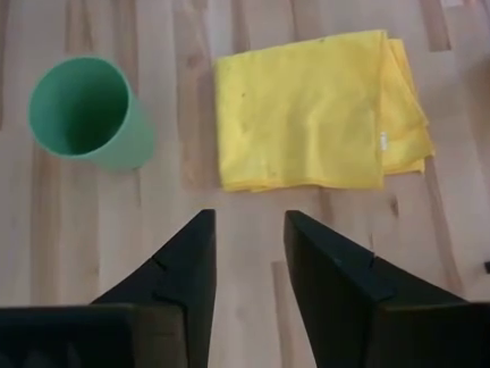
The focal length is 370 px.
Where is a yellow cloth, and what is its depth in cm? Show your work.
Pixel: (318, 100)
Edge pixels: (218, 125), (418, 104)
Size in the image = √((418 − 218)² + (125 − 104)²) = 201 px
Real size ≈ 21.0 cm
Depth = focal length × real size ÷ size in the image = 370 × 21.0 ÷ 201 = 38.7 cm
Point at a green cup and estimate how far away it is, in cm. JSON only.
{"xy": [87, 122], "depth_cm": 37.4}
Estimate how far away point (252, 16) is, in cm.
43.9
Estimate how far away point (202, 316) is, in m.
0.07
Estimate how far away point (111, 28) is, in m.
0.45
